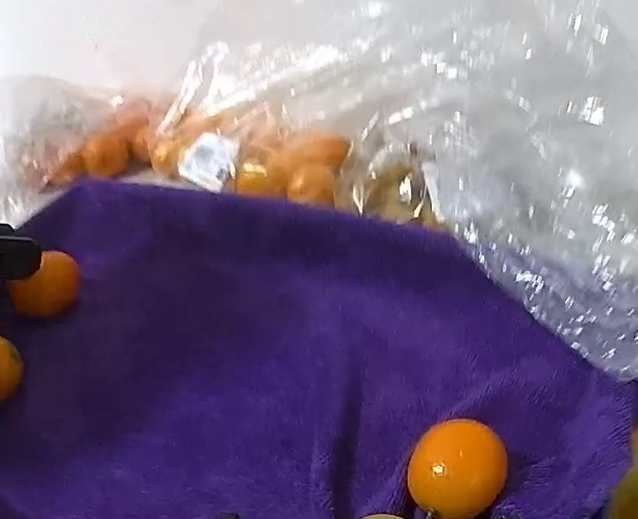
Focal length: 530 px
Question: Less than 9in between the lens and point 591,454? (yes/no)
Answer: yes

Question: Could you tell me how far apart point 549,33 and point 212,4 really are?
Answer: Around 12.2in, point to point.

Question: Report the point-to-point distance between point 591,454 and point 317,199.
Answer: Just about 8.9in.

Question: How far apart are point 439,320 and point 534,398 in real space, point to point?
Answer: They're about 2.4in apart.

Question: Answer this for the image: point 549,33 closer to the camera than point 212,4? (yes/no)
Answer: yes

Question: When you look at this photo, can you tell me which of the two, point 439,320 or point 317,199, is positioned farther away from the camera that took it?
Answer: Point 317,199, it's more distant.

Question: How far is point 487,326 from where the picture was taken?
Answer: I'd estimate 8.6in.

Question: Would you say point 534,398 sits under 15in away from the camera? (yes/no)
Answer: yes

